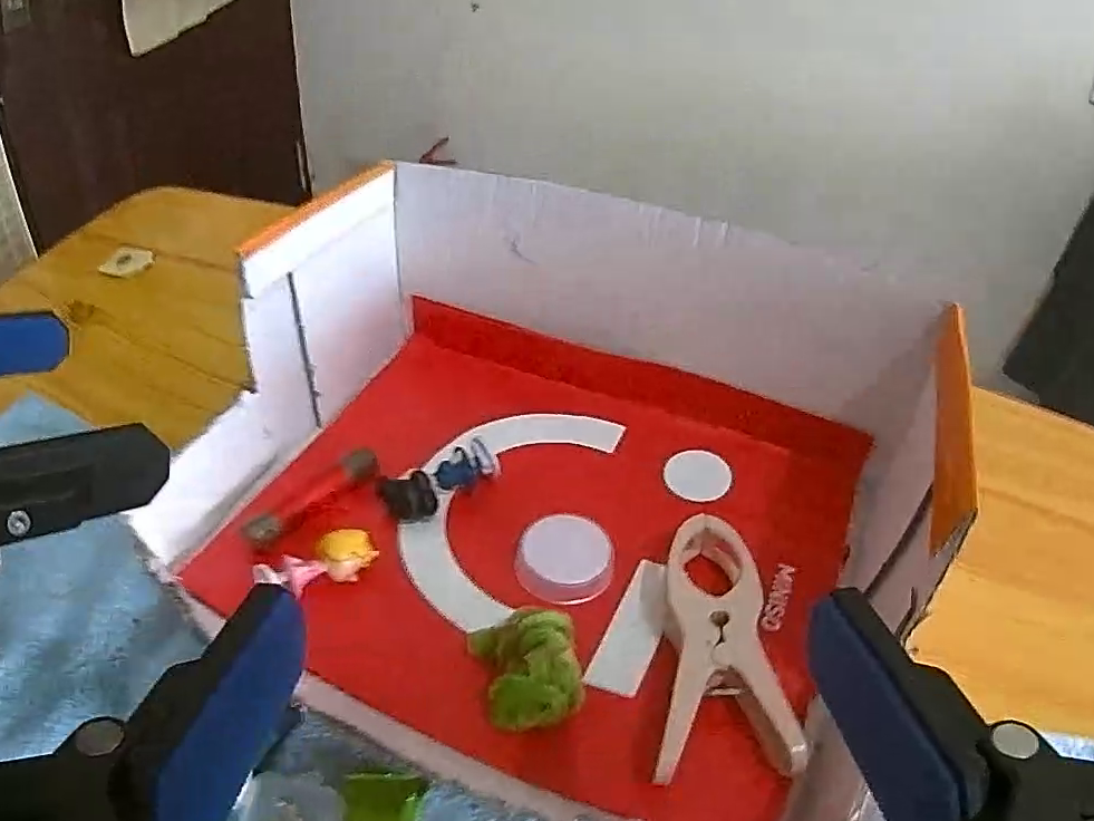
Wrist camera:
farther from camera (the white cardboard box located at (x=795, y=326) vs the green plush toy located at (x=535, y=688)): the white cardboard box
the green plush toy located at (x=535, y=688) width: 28 millimeters
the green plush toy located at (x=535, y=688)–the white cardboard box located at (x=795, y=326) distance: 181 millimeters
